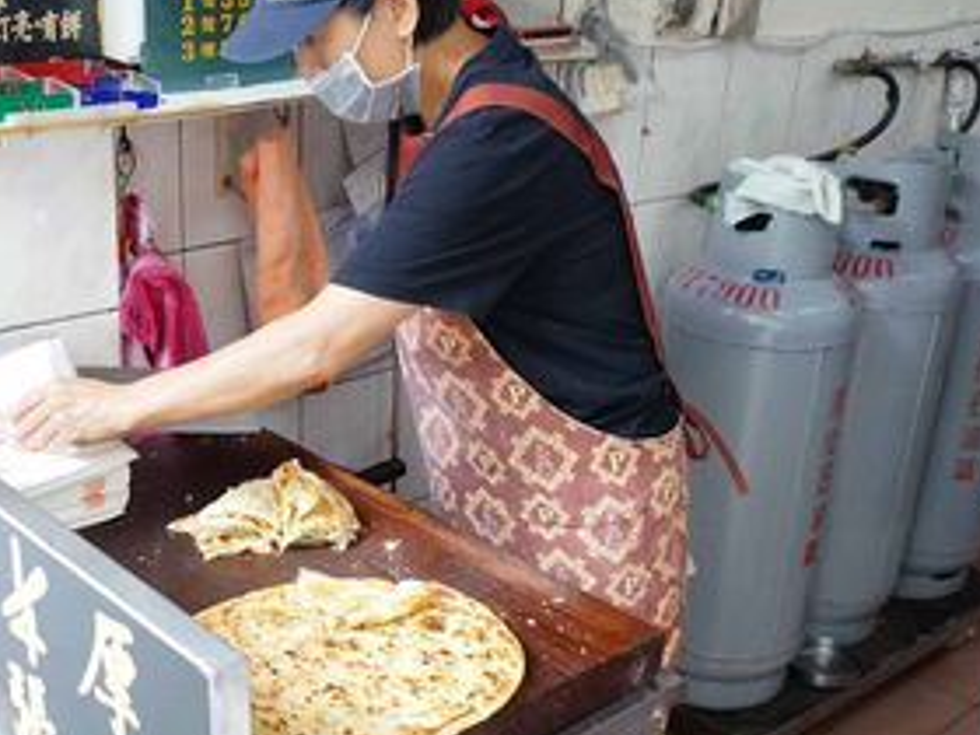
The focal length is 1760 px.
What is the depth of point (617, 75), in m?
2.935
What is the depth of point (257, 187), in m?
2.436
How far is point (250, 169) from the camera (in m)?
2.439
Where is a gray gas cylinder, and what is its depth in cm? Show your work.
Pixel: (768, 418)
Edges: (740, 705), (782, 159)
Size in the image = sqrt((782 - 740)^2 + (705 - 159)^2) = 548 px
Real size ≈ 94.6 cm
Depth = focal length * real size / size in the image = 1760 * 94.6 / 548 = 303.8 cm
